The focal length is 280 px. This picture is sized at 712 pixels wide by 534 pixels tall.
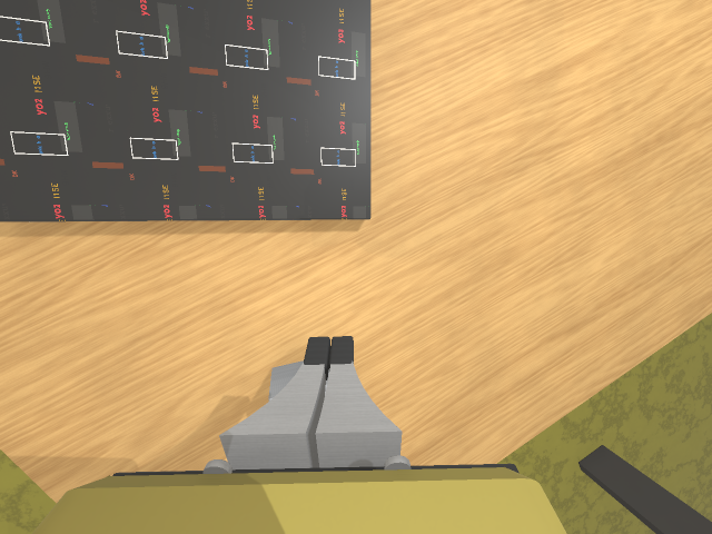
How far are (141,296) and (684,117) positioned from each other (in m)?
0.488

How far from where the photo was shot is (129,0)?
14.6cm

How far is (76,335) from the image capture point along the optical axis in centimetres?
17.7

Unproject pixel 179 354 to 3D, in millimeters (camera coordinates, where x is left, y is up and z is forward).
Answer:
(122, -60, 193)

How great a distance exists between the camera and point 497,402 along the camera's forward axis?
266mm

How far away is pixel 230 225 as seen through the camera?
0.188 metres

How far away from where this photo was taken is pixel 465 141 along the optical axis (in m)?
0.218

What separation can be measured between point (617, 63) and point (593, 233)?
14.4 centimetres

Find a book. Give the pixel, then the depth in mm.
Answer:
(185, 110), 159 mm

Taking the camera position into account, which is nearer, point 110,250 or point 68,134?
point 68,134

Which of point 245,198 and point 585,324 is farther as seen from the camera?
point 585,324

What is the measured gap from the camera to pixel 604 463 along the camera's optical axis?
126.8cm

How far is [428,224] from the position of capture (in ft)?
0.727

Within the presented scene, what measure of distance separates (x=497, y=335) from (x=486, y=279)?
0.055 meters

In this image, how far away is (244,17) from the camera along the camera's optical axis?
159mm

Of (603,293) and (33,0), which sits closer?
(33,0)

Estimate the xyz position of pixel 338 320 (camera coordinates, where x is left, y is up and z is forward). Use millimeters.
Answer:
(13, -42, 217)

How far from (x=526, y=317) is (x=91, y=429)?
1.145ft
